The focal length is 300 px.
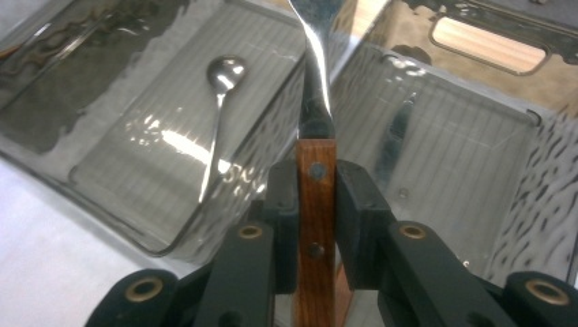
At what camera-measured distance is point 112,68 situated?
28.5 centimetres

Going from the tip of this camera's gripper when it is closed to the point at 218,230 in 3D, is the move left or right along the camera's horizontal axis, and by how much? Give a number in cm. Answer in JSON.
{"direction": "left", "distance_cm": 5.7}

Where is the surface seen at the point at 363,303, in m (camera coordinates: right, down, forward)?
(0.052, 0.097, 0.205)

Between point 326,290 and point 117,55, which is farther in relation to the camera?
point 117,55

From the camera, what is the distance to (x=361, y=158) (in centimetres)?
25.0

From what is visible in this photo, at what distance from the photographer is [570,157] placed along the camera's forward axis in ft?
0.648

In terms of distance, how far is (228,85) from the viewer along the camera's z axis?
0.285 m

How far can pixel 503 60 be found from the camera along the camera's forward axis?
24.4 centimetres

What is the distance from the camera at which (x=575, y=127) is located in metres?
0.214

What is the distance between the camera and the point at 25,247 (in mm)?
231

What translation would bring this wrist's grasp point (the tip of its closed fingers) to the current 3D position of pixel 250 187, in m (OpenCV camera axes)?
(-0.037, 0.011, 0.109)

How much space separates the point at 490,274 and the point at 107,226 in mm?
290

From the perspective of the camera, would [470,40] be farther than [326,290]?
Yes

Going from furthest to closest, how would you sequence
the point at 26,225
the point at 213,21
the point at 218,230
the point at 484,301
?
the point at 213,21
the point at 26,225
the point at 218,230
the point at 484,301

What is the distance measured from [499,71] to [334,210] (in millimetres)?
256

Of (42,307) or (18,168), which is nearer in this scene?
(42,307)

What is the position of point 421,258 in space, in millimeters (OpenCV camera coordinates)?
(26, 19, 58)

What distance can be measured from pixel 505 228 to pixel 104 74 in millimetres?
370

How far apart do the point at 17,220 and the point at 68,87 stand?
126 millimetres

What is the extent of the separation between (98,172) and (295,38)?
225mm

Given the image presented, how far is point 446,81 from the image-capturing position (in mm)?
281

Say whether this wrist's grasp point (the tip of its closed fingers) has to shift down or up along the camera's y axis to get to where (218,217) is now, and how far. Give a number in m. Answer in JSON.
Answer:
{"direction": "down", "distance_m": 0.028}

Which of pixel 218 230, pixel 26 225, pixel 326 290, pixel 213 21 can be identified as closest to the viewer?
pixel 326 290

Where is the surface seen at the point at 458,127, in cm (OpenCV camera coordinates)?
(15.0, -3.2, 26.0)

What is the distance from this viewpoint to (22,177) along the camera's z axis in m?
0.256

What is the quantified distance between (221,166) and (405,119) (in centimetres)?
16.8

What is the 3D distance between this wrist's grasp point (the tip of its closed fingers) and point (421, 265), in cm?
6.0
